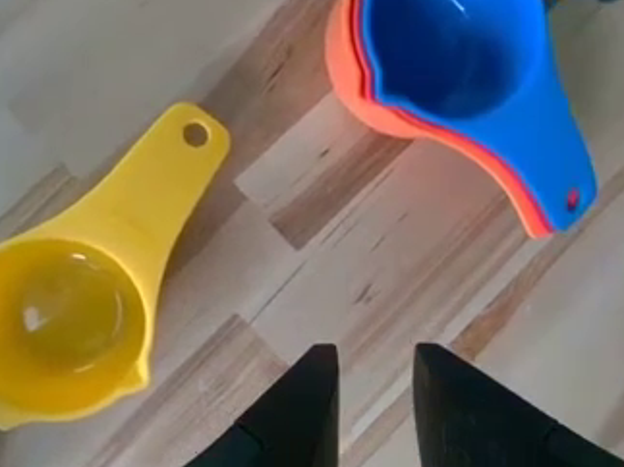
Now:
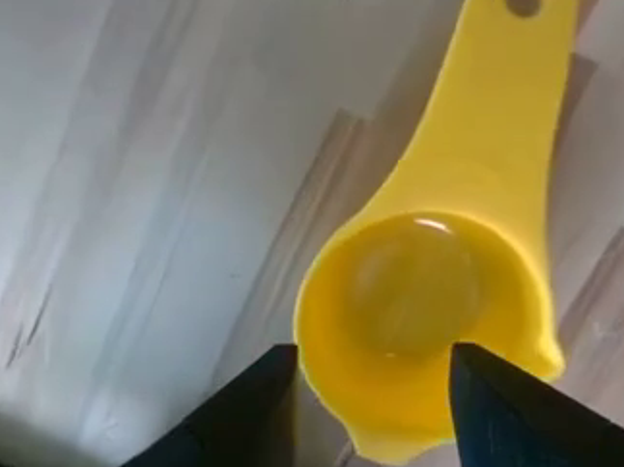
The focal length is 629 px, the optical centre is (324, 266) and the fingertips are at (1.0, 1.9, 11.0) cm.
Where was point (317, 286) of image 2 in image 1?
out of view
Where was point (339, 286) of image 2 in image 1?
[3, 282]
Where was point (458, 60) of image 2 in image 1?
[138, 154]
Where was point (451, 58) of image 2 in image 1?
[134, 151]
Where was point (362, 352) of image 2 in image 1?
[5, 339]
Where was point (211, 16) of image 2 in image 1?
out of view
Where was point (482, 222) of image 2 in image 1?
[118, 262]
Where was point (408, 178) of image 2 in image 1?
[76, 216]
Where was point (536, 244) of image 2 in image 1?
[151, 287]
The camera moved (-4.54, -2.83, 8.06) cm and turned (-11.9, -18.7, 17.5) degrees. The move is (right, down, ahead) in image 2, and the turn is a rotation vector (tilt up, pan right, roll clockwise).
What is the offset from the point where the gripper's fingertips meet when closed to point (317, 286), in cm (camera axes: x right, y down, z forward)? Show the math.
In image 1: out of view, so can't triangulate
Depth ≈ 17.7 cm
Right of the camera = (x - centre x) · depth / focal length = (317 - 324) · 17.7 / 629 = -0.2 cm
Down from the camera = (y - centre y) · depth / focal length = (286 - 266) · 17.7 / 629 = 0.6 cm
From the fingertips = (right, down, depth) - fingertips = (-0.2, 0.6, 17.7) - (1.0, 1.9, 11.0) = (-1.2, -1.3, 6.7) cm
Between the fingers? no
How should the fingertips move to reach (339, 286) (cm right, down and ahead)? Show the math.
In image 1: (3, 282)
Lens distortion: small
Without the rotation = (3, 282) rotated by (11.9, 18.7, -17.5) degrees = (227, 214)
Disparity in x = 227 - 339 = -112 px
Pixels from centre = 227 - 324 = -97 px
Depth = (focal length · move right - pixels from centre · move ahead) / disparity = (629 · (-4.54) - (-97) · 8.06) / (-112) = (-2855.66 - (-781.82)) / (-112) = -2073.84 / (-112) = 18.5 cm
Right of the camera = (x - centre x) · depth / focal length = (339 - 324) · 18.5 / 629 = 0.4 cm
Down from the camera = (y - centre y) · depth / focal length = (286 - 266) · 18.5 / 629 = 0.6 cm
From the fingertips = (right, down, depth) - fingertips = (0.4, 0.6, 18.5) - (1.0, 1.9, 11.0) = (-0.6, -1.3, 7.5) cm
Between the fingers? no
